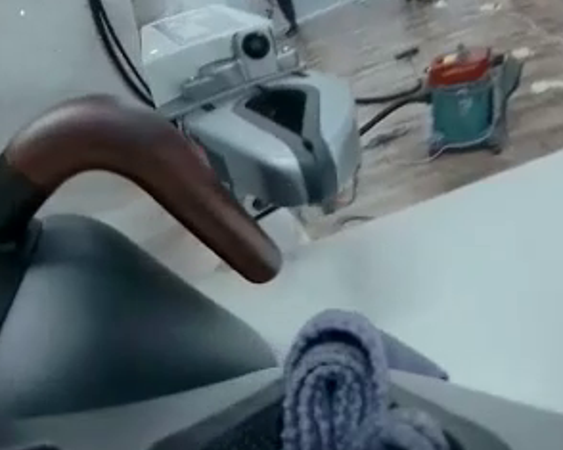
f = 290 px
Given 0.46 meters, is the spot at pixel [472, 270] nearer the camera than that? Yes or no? Yes
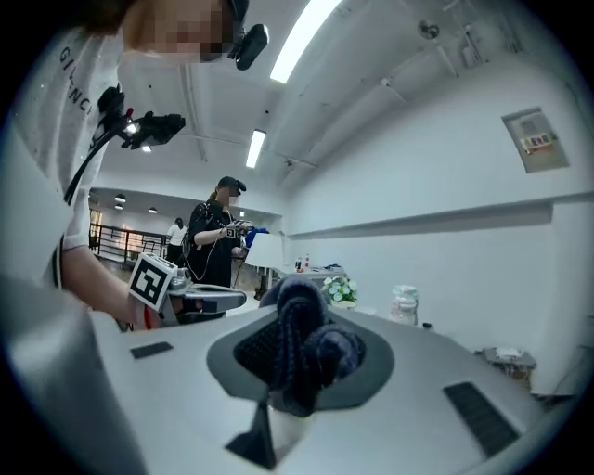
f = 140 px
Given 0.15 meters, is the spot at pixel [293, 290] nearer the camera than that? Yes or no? Yes
